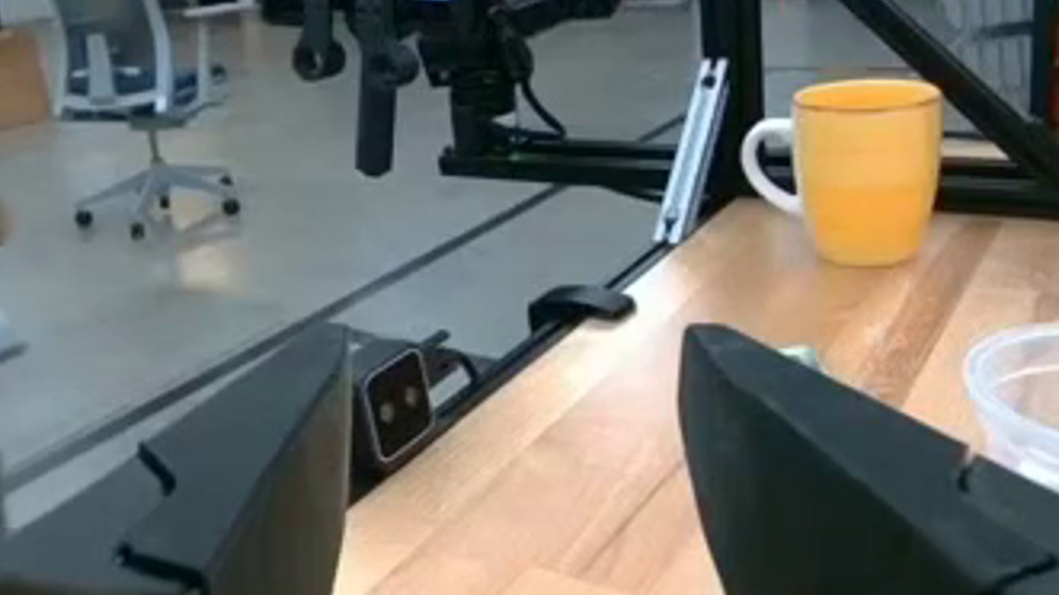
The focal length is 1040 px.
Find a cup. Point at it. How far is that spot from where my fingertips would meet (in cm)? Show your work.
Where the fingertips would meet: pixel (511, 365), depth ≈ 10.9 cm
Cup: pixel (859, 129), depth ≈ 60.3 cm
Ahead = object depth - fingertip depth = 60.3 - 10.9 = 49.4 cm
Right of the fingertips ≈ 25.1 cm
Down from the fingertips ≈ -5.3 cm
Distance = sqrt(ahead^2 + right^2 + down^2) = sqrt(49.4^2 + 25.1^2 + (-5.3)^2) = 55.7 cm
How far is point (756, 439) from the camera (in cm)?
8.6
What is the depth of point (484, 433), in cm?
49.7
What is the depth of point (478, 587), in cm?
38.7
